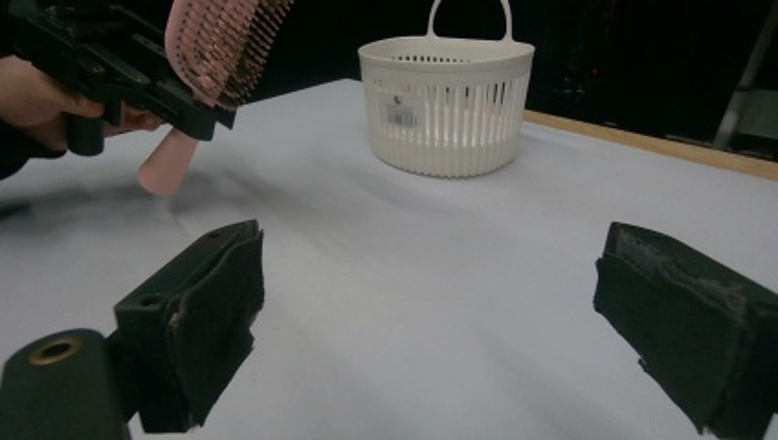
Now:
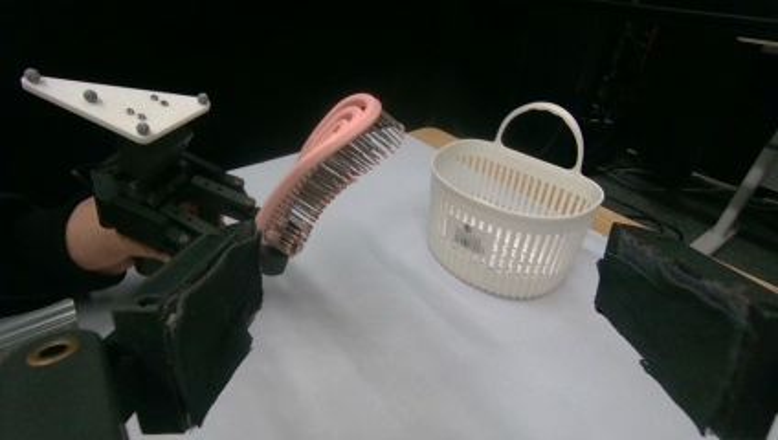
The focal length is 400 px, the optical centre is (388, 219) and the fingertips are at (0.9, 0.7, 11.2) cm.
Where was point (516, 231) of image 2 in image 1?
[451, 87]
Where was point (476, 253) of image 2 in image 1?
[410, 129]
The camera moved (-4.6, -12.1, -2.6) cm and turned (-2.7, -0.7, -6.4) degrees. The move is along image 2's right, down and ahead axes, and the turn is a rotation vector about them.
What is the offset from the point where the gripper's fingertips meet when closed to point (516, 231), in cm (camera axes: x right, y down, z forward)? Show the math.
Match in image 1: (451, 87)
Lens distortion: small
Corrected for the turn = (451, 87) rotated by (2.7, 0.7, 6.4) degrees = (473, 74)
Disparity in y = 74 - 231 = -157 px
Pixels from centre = 74 - 219 = -145 px
Depth = (focal length * move down - pixels from centre * move ahead) / disparity = (400 * (-12.1) - (-145) * (-2.6)) / (-157) = (-4840 - 377) / (-157) = -5217 / (-157) = 33.2 cm
Right of the camera = (x - centre x) * depth / focal length = (516 - 388) * 33.2 / 400 = 10.6 cm
Down from the camera = (y - centre y) * depth / focal length = (231 - 219) * 33.2 / 400 = 1.0 cm
Offset = (right, down, depth) - fingertips = (10.6, 1.0, 33.2) - (0.9, 0.7, 11.2) = (9.7, 0.3, 22.0) cm
If I closed now, would that point be between the fingertips? no
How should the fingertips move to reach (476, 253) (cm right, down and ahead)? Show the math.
Match in image 1: (410, 129)
Lens distortion: small
Corrected for the turn = (410, 129) rotated by (2.7, 0.7, 6.4) degrees = (426, 112)
Disparity in y = 112 - 253 = -141 px
Pixels from centre = 112 - 219 = -107 px
Depth = (focal length * move down - pixels from centre * move ahead) / disparity = (400 * (-12.1) - (-107) * (-2.6)) / (-141) = (-4840 - 278.2) / (-141) = -5118.2 / (-141) = 36.3 cm
Right of the camera = (x - centre x) * depth / focal length = (476 - 388) * 36.3 / 400 = 8.0 cm
Down from the camera = (y - centre y) * depth / focal length = (253 - 219) * 36.3 / 400 = 3.1 cm
Offset = (right, down, depth) - fingertips = (8.0, 3.1, 36.3) - (0.9, 0.7, 11.2) = (7.1, 2.4, 25.1) cm
If I closed now, would that point be between the fingertips? no
